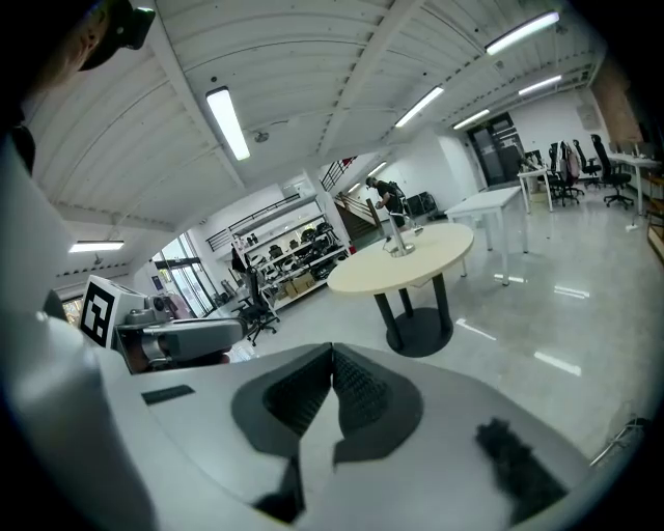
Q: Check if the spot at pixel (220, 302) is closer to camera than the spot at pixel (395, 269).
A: no
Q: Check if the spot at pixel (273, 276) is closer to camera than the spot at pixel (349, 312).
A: no
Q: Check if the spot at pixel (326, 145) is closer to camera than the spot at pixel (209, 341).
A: no
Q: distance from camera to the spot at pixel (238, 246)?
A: 2.68 meters
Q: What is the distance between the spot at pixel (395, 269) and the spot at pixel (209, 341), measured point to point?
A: 0.75 meters
